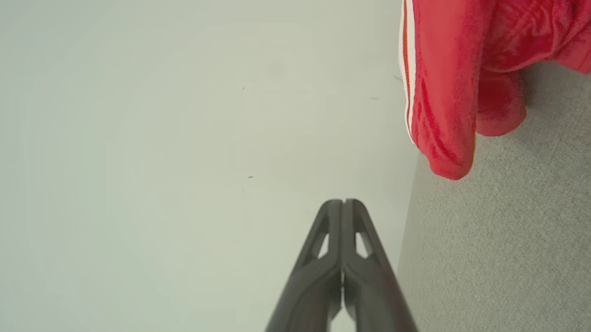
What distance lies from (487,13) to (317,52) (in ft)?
1.430

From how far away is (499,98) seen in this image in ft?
0.549

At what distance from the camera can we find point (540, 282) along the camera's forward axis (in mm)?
177

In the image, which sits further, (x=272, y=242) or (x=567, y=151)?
(x=272, y=242)

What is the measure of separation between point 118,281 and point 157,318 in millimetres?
122

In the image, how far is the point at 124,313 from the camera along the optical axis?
0.819 meters

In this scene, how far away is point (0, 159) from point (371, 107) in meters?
0.595

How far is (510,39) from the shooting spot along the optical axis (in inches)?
5.60

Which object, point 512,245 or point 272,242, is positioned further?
point 272,242

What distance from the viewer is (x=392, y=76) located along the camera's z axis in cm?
55.9

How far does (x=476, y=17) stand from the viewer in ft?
0.439

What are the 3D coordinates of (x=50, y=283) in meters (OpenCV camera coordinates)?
(-0.470, 0.228, 0.772)

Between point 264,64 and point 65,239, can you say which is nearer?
point 264,64

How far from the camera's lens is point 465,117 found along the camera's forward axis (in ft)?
0.487

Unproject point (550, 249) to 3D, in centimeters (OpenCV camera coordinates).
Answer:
(12.9, 4.3, 17.0)

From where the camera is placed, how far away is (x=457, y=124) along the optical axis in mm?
150

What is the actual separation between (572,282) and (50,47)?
661mm

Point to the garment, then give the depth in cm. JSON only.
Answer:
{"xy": [477, 29], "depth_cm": 13.5}
